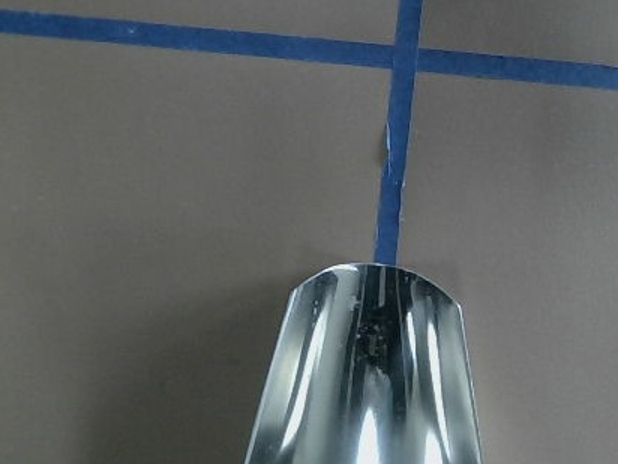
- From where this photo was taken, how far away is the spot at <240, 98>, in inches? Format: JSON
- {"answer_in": 12.2}
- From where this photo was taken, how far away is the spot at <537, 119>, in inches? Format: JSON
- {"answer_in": 11.8}
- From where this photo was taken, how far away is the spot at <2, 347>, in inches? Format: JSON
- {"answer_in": 12.6}
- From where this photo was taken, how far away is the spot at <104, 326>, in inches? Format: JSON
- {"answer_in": 12.5}
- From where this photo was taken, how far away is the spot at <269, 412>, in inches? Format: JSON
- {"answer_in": 11.0}
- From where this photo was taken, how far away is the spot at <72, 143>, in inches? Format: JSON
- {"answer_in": 12.5}
